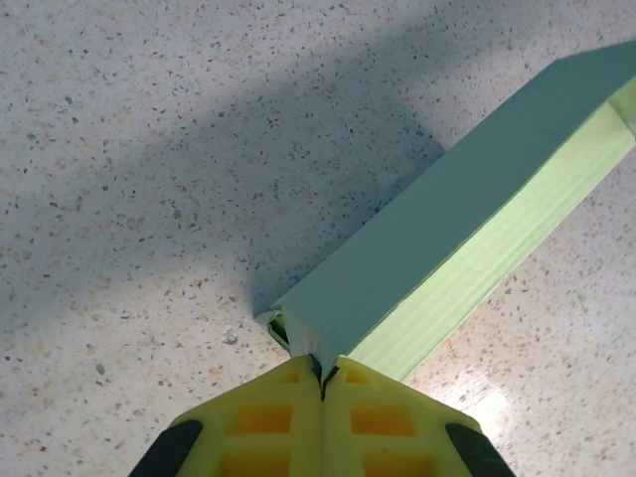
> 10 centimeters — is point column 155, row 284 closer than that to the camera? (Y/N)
N
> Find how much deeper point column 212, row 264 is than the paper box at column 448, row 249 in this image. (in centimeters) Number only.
9.2
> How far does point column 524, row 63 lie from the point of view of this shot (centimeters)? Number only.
27.1
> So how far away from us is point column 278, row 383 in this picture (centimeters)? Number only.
7.6
